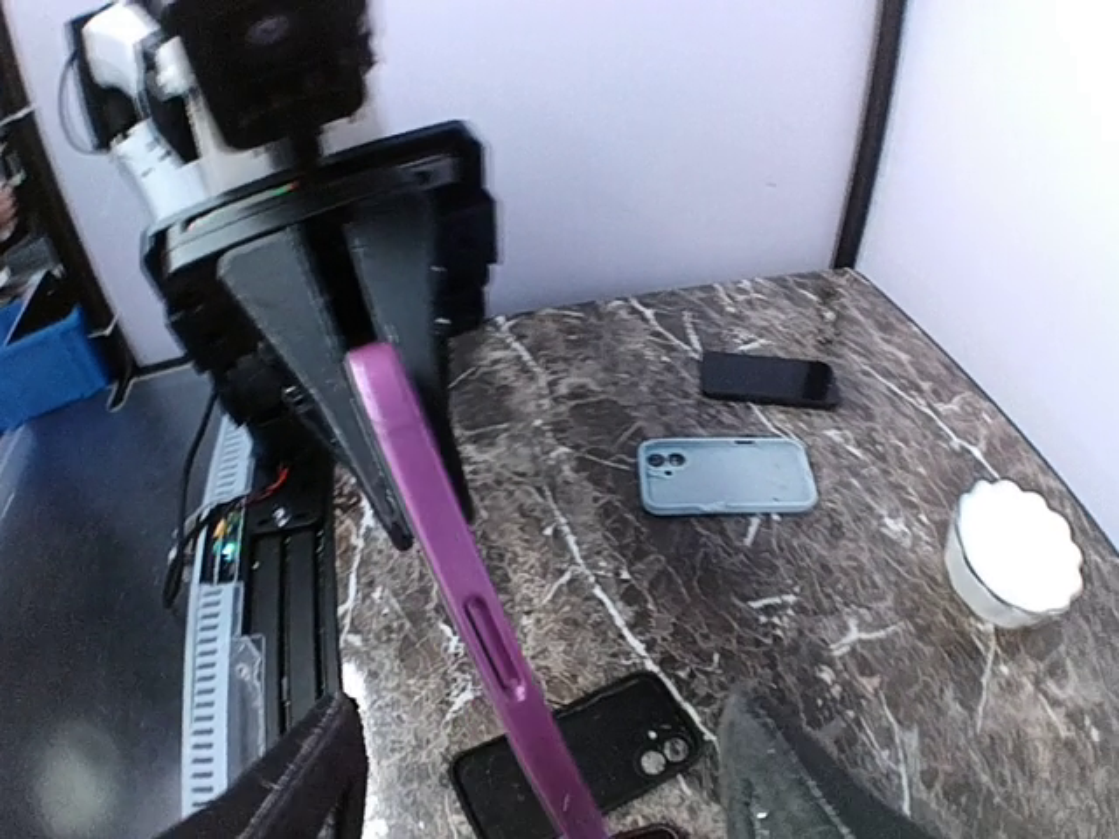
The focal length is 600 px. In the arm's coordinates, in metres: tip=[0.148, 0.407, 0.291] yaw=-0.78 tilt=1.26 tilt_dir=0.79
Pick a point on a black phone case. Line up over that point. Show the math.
Black phone case: at (626, 721)
Where the gripper would land: (545, 752)
Error right in the image ≈ 0.054 m
Error up in the image ≈ 0.092 m
Image right, in the arm's axes = (cos(yaw), sin(yaw)) = (cos(-0.78), sin(-0.78)) = (0.711, -0.703)
Image up, in the arm's axes = (-sin(yaw), cos(yaw)) = (0.703, 0.711)
Move = error right × image right + error up × image up = 0.054 × (0.711, -0.703) + 0.092 × (0.703, 0.711) = (0.103, 0.027) m
Goal = tip + move = (0.148, 0.407) + (0.103, 0.027) = (0.251, 0.434) m
Length of the move = √(0.103² + 0.027²) = 0.106 m
Lined up to begin with (within 0.02 m)? 0.106 ≥ 0.02, so no
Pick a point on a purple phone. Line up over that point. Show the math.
Purple phone: at (406, 441)
Where the gripper would land: (545, 752)
Error right in the image ≈ -0.027 m
Error up in the image ≈ 0.047 m
Image right, in the arm's axes = (cos(yaw), sin(yaw)) = (cos(-0.78), sin(-0.78)) = (0.711, -0.703)
Image up, in the arm's axes = (-sin(yaw), cos(yaw)) = (0.703, 0.711)
Move = error right × image right + error up × image up = -0.027 × (0.711, -0.703) + 0.047 × (0.703, 0.711) = (0.014, 0.052) m
Goal = tip + move = (0.148, 0.407) + (0.014, 0.052) = (0.162, 0.459) m
Length of the move = √(0.014² + 0.052²) = 0.054 m
Lined up to begin with (within 0.02 m)? 0.054 ≥ 0.02, so no
